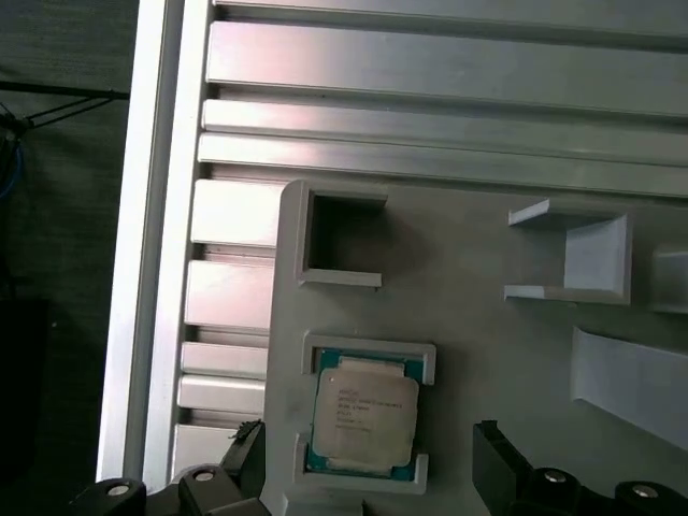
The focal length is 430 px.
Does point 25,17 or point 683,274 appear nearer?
point 683,274

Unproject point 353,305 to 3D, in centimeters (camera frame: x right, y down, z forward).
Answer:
(0.5, 2.0, 19.8)

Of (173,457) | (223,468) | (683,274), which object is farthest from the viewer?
(173,457)

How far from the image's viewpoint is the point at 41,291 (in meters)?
1.048

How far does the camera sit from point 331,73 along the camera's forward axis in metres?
0.210

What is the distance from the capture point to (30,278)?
1.050 meters

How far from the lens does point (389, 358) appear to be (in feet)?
0.617

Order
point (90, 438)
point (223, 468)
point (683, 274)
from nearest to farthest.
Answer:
point (223, 468) → point (683, 274) → point (90, 438)

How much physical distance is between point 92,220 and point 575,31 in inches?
44.30

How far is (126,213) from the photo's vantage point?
8.23 inches

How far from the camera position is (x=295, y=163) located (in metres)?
0.209

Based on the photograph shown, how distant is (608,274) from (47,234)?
48.32 inches

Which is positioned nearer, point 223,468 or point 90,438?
point 223,468

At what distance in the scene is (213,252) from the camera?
0.212 m

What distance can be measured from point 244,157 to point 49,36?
1.252 m

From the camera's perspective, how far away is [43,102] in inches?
39.69

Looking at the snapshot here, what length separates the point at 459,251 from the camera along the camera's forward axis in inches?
7.84

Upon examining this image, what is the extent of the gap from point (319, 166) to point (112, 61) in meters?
1.152

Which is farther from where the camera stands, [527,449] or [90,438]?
[90,438]

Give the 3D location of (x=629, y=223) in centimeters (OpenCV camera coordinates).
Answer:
(10.8, -1.5, 15.9)

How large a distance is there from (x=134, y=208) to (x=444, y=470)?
194 mm

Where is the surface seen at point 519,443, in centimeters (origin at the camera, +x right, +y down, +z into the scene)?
(8.2, 8.3, 19.5)

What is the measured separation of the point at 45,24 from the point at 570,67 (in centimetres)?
135.4
